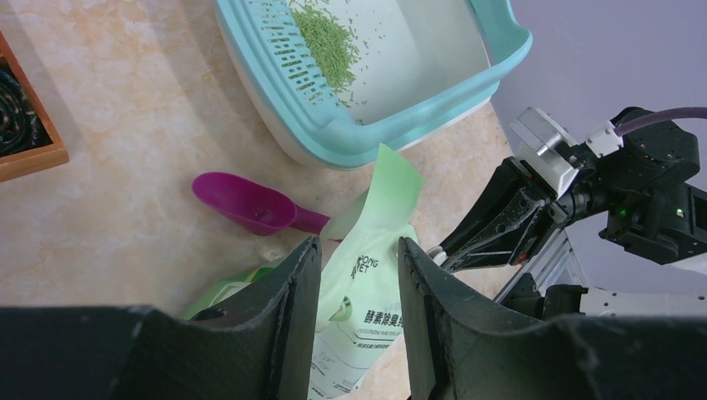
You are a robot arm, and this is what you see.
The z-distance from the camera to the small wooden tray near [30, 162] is 0.309 m.
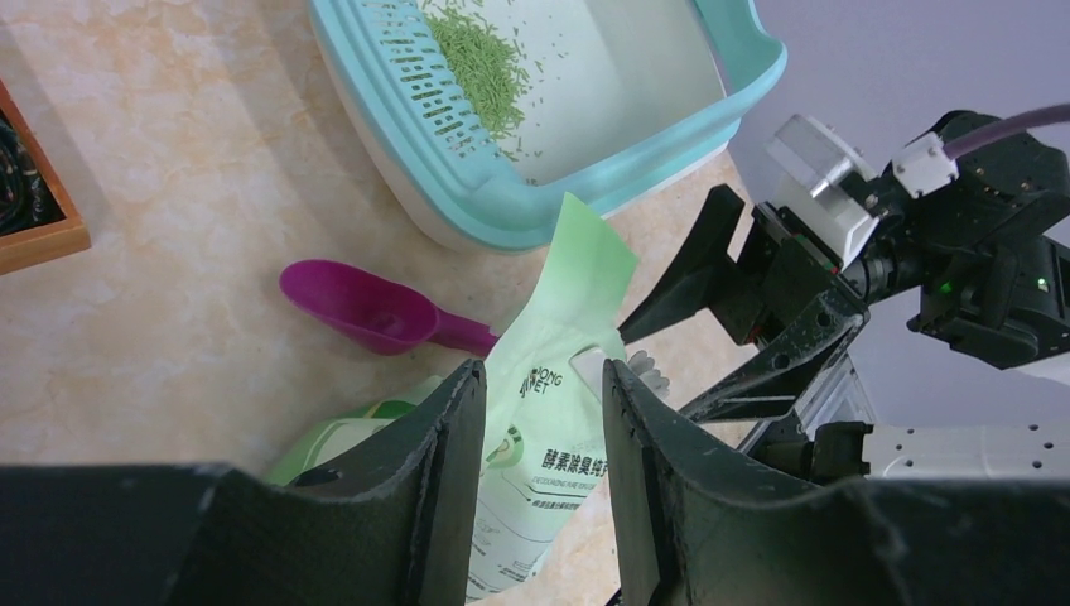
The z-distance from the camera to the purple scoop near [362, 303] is 0.429 m.
